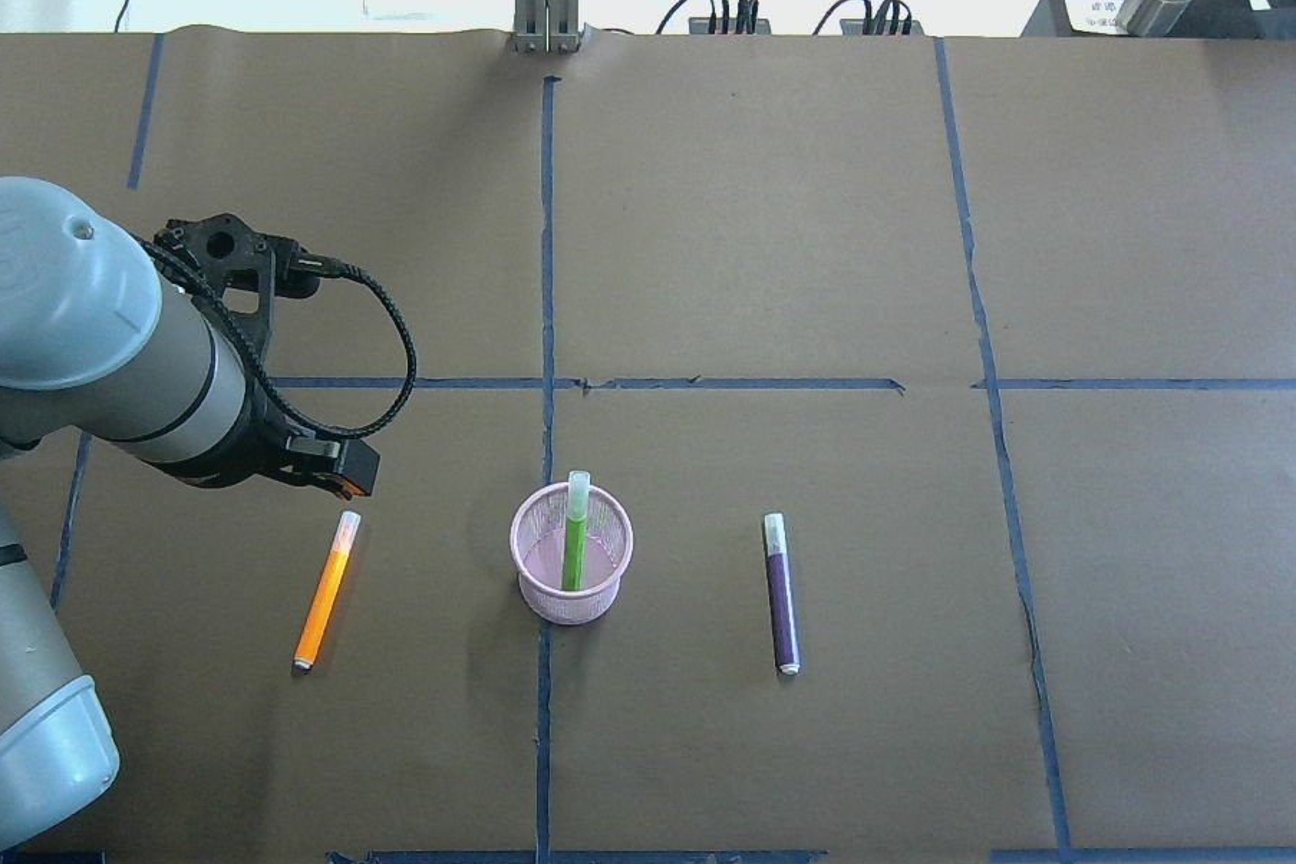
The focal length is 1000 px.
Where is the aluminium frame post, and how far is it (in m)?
(546, 20), 0.992 m
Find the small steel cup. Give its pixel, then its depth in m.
(1147, 12), 1.076 m
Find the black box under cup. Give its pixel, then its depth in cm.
(1213, 13), 110.8 cm
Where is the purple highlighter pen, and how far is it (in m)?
(775, 526), 0.853 m
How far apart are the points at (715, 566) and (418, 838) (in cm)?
32.0
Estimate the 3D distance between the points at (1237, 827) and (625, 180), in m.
0.76
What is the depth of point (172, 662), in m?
0.81
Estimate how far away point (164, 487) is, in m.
0.86
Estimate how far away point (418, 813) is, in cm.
76.6
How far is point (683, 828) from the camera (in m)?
0.76
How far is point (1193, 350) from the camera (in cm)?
91.7
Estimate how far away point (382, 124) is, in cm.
99.5
